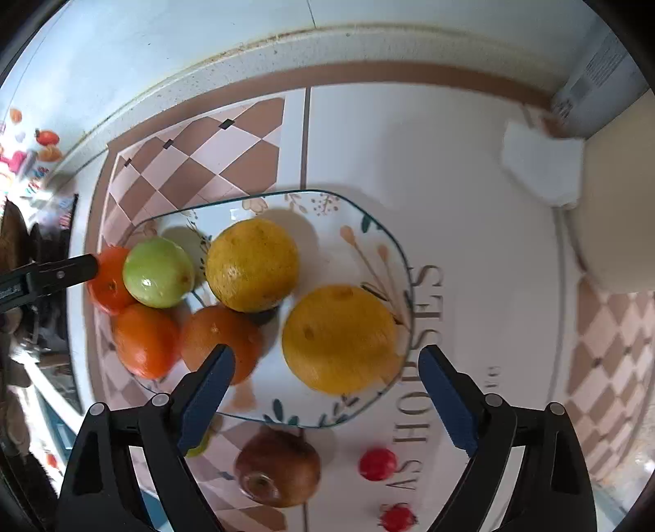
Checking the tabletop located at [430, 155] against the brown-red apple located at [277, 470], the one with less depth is the brown-red apple.
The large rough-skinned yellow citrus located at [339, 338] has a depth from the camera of 112 mm.
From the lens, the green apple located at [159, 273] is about 145 mm away.
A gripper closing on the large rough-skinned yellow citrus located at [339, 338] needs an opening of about 58 mm.
